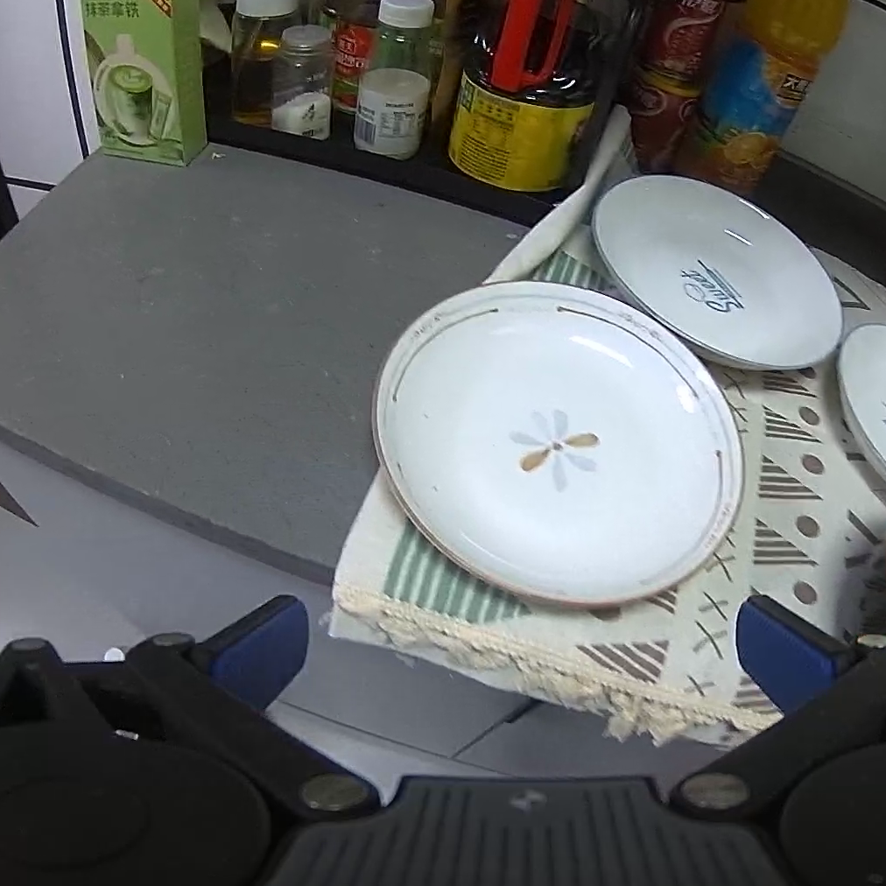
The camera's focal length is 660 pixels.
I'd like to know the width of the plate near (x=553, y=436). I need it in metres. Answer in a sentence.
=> The span of the plate near (x=553, y=436) from edge to edge is 0.191 metres.
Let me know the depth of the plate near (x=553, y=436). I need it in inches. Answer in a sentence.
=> From the lens, the plate near (x=553, y=436) is about 13.8 inches away.
